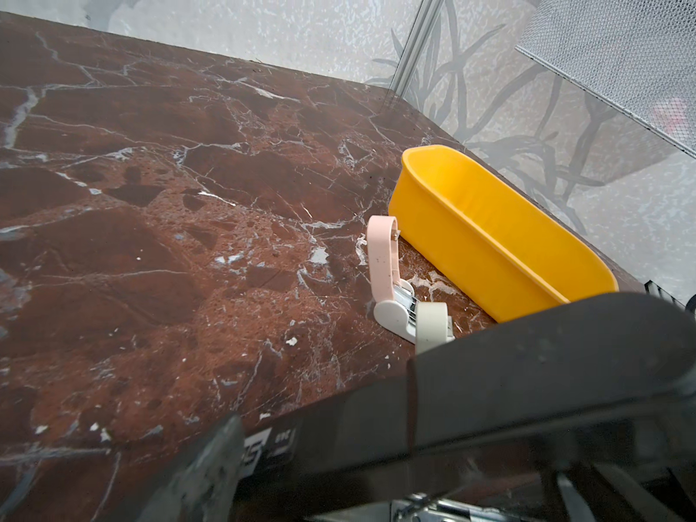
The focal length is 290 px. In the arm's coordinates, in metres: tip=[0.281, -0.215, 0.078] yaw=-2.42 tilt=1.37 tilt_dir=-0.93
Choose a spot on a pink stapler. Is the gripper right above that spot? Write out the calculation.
Pink stapler: pixel (419, 314)
Going straight down, the gripper lands at: (324, 497)
Error right in the picture ≈ 0.021 m
Error up in the picture ≈ 0.056 m
Picture right, in the arm's axes = (cos(yaw), sin(yaw)) = (cos(-2.42), sin(-2.42)) = (-0.751, -0.661)
Picture up, in the arm's axes = (-sin(yaw), cos(yaw)) = (0.661, -0.751)
Move = error right * picture right + error up * picture up = 0.021 * (-0.751, -0.661) + 0.056 * (0.661, -0.751) = (0.021, -0.056) m
Target = tip + move = (0.281, -0.215) + (0.021, -0.056) = (0.302, -0.271) m
Distance to move = sqrt(0.021^2 + (-0.056)^2) = 0.060 m
Lined up (within 0.02 m)? 0.060 >= 0.02, so no
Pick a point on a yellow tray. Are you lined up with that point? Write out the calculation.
Yellow tray: pixel (503, 251)
Going straight down, the gripper lands at: (324, 497)
Error right in the picture ≈ 0.107 m
Error up in the picture ≈ 0.147 m
Picture right, in the arm's axes = (cos(yaw), sin(yaw)) = (cos(-2.42), sin(-2.42)) = (-0.751, -0.661)
Picture up, in the arm's axes = (-sin(yaw), cos(yaw)) = (0.661, -0.751)
Move = error right * picture right + error up * picture up = 0.107 * (-0.751, -0.661) + 0.147 * (0.661, -0.751) = (0.017, -0.181) m
Target = tip + move = (0.281, -0.215) + (0.017, -0.181) = (0.298, -0.396) m
Distance to move = sqrt(0.017^2 + (-0.181)^2) = 0.182 m
Lined up (within 0.02 m)? 0.182 >= 0.02, so no
